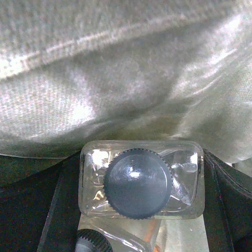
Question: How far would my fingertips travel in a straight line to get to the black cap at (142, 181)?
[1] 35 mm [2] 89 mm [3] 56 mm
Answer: [3] 56 mm

